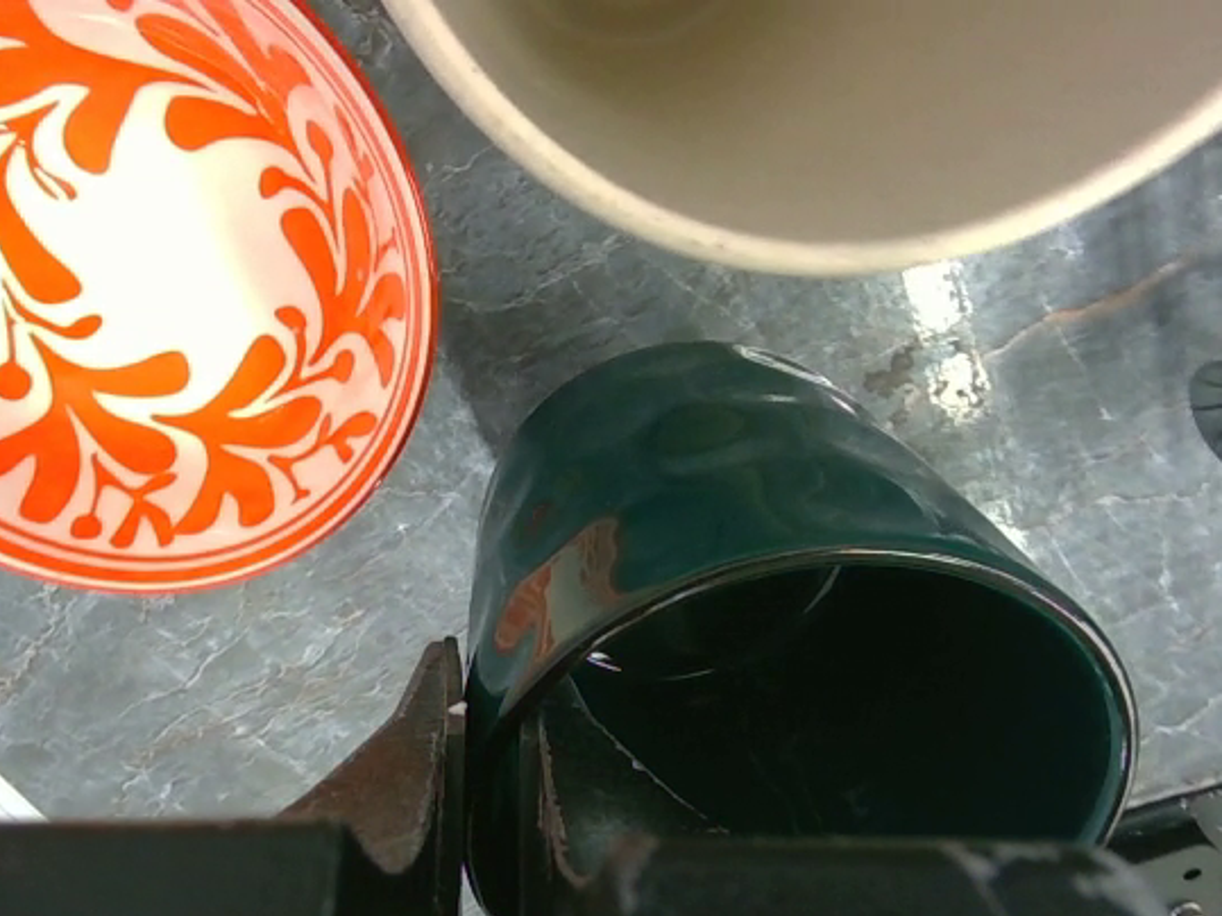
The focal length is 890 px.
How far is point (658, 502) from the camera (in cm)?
11.4
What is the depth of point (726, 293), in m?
0.206
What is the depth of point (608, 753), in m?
0.095
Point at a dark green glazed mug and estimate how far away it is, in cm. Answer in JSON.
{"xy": [776, 611], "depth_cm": 18.5}
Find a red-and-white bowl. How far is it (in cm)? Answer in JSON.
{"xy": [105, 270], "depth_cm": 18.4}
